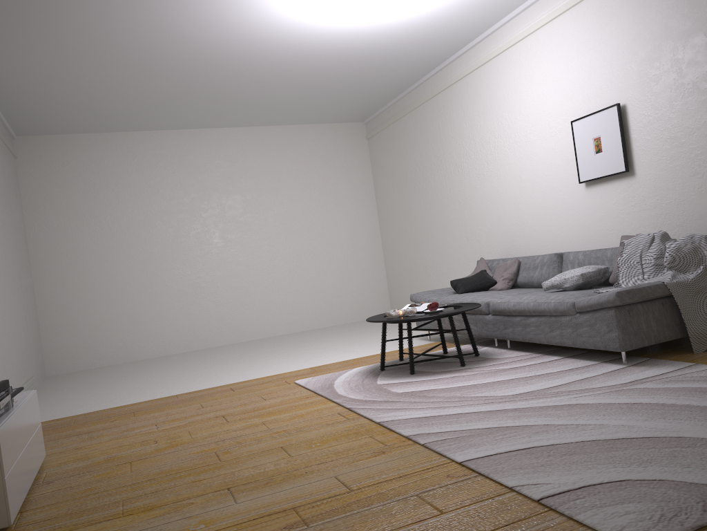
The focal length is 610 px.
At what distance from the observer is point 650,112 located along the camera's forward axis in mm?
4851

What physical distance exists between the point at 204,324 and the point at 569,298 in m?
6.03

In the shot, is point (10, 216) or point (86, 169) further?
point (86, 169)

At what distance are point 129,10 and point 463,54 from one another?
3.75 metres

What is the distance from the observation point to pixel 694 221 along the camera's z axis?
4.61 metres

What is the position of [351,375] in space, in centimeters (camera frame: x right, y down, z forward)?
(-21, 88, 493)

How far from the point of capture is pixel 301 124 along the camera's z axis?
31.6 feet

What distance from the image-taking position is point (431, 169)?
823cm

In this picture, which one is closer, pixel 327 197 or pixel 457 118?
pixel 457 118

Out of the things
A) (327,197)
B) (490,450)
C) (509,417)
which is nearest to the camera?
(490,450)

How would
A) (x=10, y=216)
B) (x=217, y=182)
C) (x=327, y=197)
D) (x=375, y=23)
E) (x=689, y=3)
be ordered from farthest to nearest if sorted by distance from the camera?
(x=327, y=197) > (x=217, y=182) > (x=10, y=216) > (x=375, y=23) > (x=689, y=3)

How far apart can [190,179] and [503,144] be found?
15.4 feet

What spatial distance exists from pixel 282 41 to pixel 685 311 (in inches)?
175

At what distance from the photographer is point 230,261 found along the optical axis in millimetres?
9121

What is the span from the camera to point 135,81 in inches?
262

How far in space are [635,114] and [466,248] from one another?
3.03 metres

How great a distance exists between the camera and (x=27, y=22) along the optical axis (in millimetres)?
4961

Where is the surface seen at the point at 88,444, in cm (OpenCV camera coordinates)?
(-182, 112, 385)

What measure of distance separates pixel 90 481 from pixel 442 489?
1.85 meters

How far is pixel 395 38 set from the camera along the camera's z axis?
646cm

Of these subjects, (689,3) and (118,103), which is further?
(118,103)

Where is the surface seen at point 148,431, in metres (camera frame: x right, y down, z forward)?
(-1.50, 1.08, 3.99)

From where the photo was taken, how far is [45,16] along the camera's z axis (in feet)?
16.1
